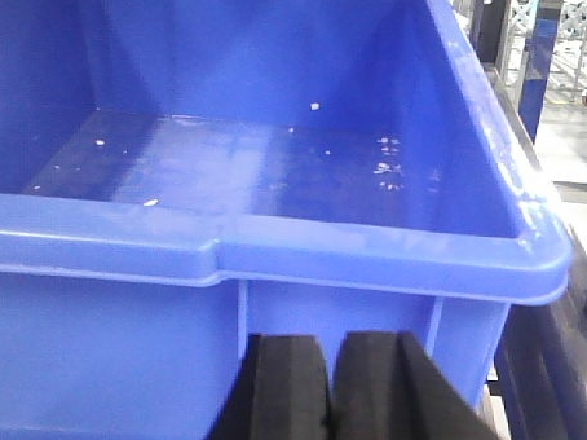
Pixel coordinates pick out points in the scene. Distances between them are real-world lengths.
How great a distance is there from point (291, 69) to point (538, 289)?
1.521 feet

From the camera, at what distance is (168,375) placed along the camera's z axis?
25.0 cm

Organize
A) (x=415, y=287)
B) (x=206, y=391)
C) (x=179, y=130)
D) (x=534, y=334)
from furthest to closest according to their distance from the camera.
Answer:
(x=179, y=130) > (x=534, y=334) > (x=206, y=391) > (x=415, y=287)

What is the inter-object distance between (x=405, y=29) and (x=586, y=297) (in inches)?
11.45

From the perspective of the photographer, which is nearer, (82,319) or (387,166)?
(82,319)

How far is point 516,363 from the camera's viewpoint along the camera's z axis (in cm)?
42.6

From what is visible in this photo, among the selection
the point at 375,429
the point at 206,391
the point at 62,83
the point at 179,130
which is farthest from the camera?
the point at 179,130

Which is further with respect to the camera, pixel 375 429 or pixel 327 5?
pixel 327 5

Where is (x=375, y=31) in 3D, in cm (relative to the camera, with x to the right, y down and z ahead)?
(7.8, -17.8, 59.7)

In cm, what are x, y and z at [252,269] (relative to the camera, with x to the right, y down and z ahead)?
(-1.3, 1.6, 20.7)

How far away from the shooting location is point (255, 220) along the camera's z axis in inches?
8.33

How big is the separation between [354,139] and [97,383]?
43.0cm

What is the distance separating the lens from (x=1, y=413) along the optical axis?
10.51 inches

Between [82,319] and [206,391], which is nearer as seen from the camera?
[82,319]

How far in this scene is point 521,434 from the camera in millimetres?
397

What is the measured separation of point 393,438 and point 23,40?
51.3 cm

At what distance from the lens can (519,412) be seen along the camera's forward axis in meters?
0.41

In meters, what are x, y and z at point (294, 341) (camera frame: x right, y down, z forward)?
(0.000, 0.021, 0.112)

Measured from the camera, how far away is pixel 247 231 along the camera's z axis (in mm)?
207

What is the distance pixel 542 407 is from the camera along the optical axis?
0.39 metres

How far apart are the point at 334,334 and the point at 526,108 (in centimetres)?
81.5

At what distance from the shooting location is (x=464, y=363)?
0.24m

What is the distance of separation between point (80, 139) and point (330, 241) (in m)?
0.47
